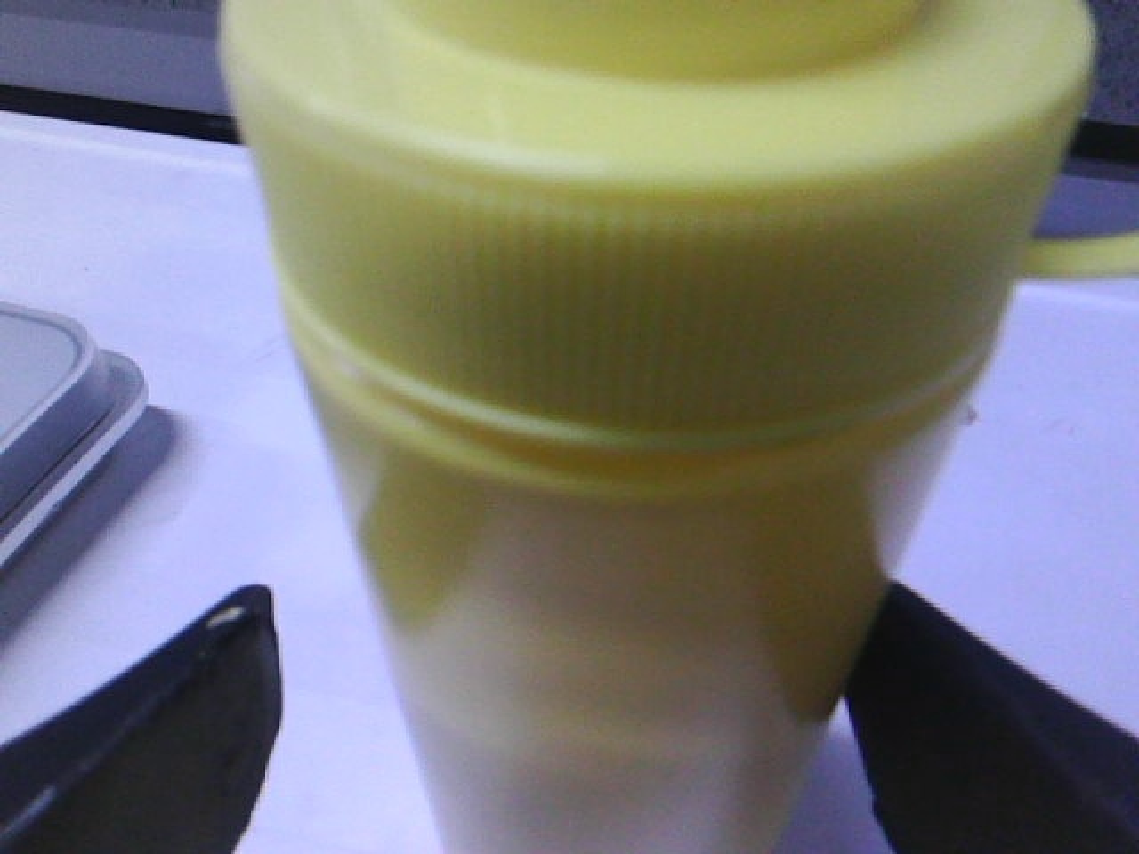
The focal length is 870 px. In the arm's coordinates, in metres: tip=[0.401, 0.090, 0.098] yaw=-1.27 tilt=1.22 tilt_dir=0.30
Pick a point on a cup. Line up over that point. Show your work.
Cup: pixel (646, 330)
Spot straight below the gripper: (586, 647)
Error right in the picture ≈ 0.006 m
Error up in the picture ≈ 0.003 m
Picture right, in the arm's axes = (cos(yaw), sin(yaw)) = (cos(-1.27), sin(-1.27)) = (0.296, -0.955)
Picture up, in the arm's axes = (-sin(yaw), cos(yaw)) = (0.955, 0.296)
Move = error right × picture right + error up × picture up = 0.006 × (0.296, -0.955) + 0.003 × (0.955, 0.296) = (0.005, -0.005) m
Target = tip + move = (0.401, 0.090) + (0.005, -0.005) = (0.406, 0.085) m
Distance to move = √(0.005² + (-0.005)²) = 0.007 m
Lined up before the move (within 0.02 m)? 0.007 < 0.02, so yes
